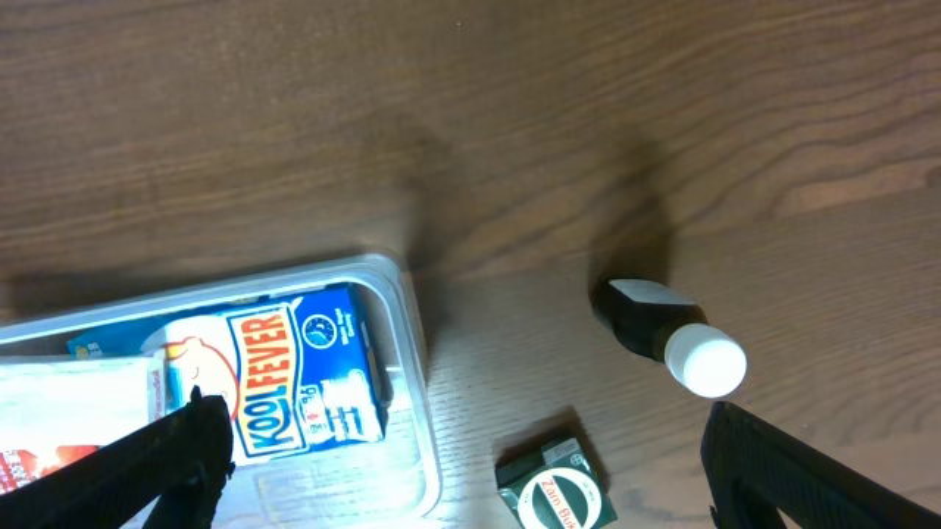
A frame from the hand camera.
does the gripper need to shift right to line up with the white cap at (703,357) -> Yes
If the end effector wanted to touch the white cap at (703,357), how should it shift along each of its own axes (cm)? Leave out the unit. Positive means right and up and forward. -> (10.5, -5.5, 10.3)
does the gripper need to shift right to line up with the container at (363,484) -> No
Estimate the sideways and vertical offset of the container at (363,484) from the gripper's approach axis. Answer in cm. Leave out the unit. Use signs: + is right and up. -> (-7.5, -21.7)
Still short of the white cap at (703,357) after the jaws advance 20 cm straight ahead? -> No
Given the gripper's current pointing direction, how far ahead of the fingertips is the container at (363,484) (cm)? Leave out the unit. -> 17.4
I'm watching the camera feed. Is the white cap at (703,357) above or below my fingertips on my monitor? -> Above
